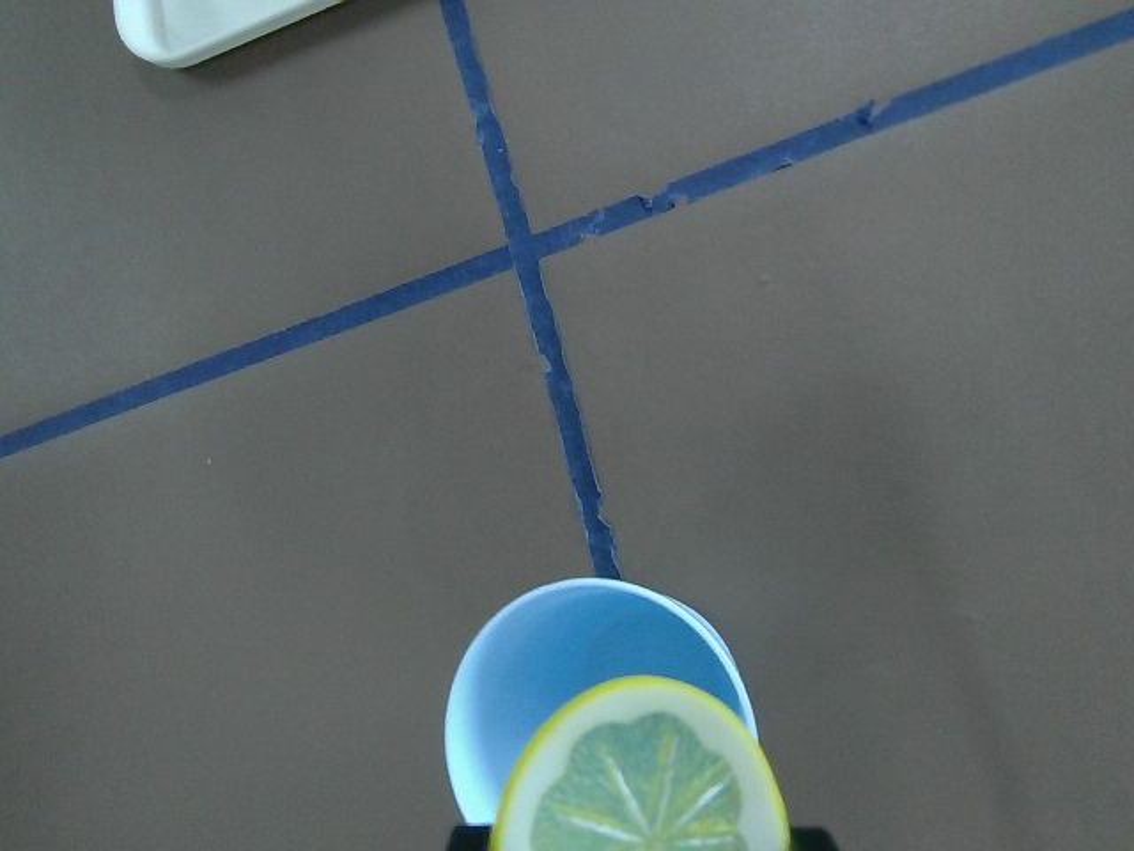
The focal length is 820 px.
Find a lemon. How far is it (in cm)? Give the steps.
Pixel: (644, 766)
Opposite edges: (518, 763), (768, 763)
Span in pixels = 768 − 518 = 250 px
True span ≈ 3.9 cm
Distance = focal length × true span / span in pixels = 820 × 3.9 / 250 = 12.8 cm
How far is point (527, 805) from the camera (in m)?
0.127
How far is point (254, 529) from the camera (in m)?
0.323
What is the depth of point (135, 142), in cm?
36.3
